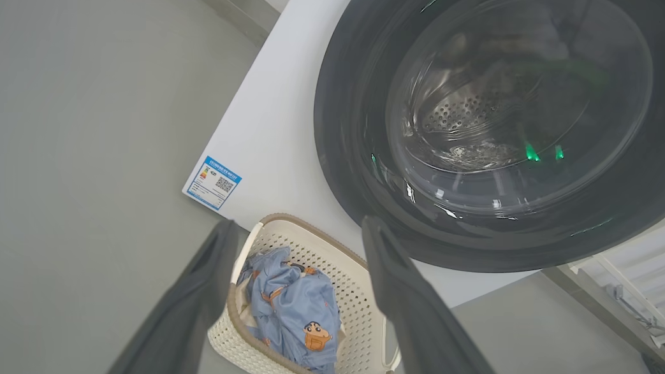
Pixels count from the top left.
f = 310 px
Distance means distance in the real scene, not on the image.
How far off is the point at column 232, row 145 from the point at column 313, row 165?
Estimated: 5.0 in.
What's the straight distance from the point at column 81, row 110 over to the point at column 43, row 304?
Best guess: 13.6 in.
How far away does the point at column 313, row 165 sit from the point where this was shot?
Close to 18.9 in.
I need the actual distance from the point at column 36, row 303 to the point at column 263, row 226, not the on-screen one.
Estimated: 11.7 in.
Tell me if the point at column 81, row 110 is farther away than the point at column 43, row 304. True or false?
true
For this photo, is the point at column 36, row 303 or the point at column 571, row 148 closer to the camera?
The point at column 36, row 303 is in front.
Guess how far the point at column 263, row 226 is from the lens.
Maybe 19.3 in.
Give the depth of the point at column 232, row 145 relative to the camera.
Around 18.4 in.
